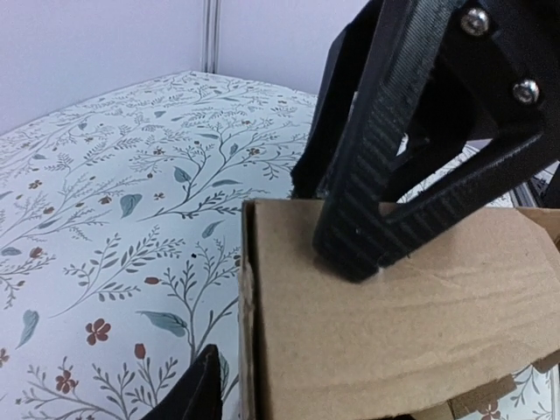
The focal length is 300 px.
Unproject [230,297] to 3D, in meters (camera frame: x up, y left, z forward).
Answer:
(-0.055, 0.028, 0.171)

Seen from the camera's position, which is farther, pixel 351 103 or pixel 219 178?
pixel 219 178

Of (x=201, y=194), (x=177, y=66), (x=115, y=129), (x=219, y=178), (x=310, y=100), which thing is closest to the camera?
(x=201, y=194)

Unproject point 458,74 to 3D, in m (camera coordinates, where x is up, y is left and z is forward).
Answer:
(0.034, -0.047, 0.062)

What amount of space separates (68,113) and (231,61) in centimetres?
42.9

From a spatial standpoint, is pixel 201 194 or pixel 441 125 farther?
pixel 201 194

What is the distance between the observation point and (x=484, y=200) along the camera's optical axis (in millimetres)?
60

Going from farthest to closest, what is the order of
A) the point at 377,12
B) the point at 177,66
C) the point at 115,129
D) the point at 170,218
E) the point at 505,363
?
the point at 177,66
the point at 115,129
the point at 170,218
the point at 377,12
the point at 505,363

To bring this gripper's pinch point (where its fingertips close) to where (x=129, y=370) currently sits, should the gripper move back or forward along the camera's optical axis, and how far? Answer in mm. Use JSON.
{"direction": "forward", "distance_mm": 31}

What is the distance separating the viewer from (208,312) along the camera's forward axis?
0.528 ft

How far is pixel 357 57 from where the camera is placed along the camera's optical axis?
96 mm

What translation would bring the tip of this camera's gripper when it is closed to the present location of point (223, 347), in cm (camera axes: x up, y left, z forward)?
(-2.2, 2.9, 5.1)

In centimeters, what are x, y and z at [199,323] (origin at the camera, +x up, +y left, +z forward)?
(-6.6, 4.3, 15.4)

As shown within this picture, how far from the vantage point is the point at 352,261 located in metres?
0.062

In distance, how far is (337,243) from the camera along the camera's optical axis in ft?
0.198

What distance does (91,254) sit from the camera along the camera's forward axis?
18.1 centimetres

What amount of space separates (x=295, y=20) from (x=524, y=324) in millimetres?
669

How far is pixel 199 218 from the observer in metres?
0.228

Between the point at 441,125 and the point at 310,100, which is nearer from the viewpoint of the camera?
the point at 441,125

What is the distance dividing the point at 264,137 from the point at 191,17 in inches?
18.85

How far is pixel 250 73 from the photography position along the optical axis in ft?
2.242

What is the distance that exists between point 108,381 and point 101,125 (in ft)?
1.173

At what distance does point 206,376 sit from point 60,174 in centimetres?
28.9

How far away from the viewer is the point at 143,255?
19.0 centimetres

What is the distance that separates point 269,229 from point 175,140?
0.987 feet

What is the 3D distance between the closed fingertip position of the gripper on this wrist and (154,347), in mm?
83

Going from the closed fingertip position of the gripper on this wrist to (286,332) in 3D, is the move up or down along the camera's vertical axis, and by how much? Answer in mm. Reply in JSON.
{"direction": "up", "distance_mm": 29}
